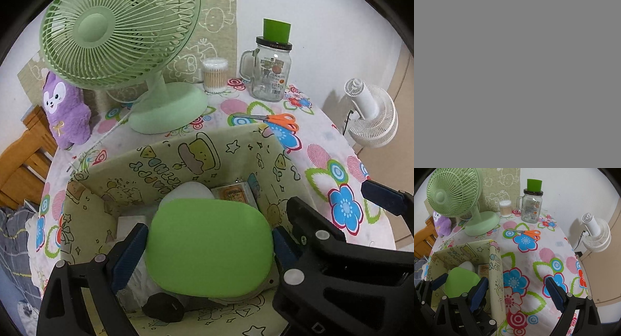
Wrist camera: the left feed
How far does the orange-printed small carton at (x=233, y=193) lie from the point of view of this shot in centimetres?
17.1

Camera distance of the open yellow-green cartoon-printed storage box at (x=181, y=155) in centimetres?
13.4

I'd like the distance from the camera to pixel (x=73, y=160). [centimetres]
26.7

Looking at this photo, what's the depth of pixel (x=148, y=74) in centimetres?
17.9

